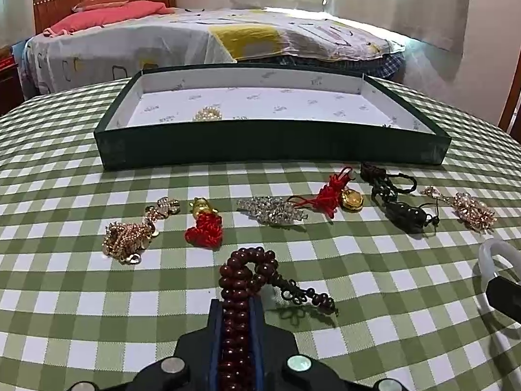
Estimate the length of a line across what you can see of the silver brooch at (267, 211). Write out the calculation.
True span ≈ 4.1 cm
Endpoints: (240, 211), (305, 211)
Span in the image = 305 − 240 = 65 px
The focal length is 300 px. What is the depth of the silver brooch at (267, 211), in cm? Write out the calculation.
Distance from the camera = focal length × true span ÷ span in the image = 300 × 4.1 ÷ 65 = 18.9 cm
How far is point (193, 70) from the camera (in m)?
0.348
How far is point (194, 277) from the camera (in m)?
0.149
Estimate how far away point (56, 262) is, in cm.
15.2
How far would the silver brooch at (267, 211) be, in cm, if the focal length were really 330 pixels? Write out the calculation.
Distance from the camera = focal length × true span ÷ span in the image = 330 × 4.1 ÷ 65 = 20.8 cm
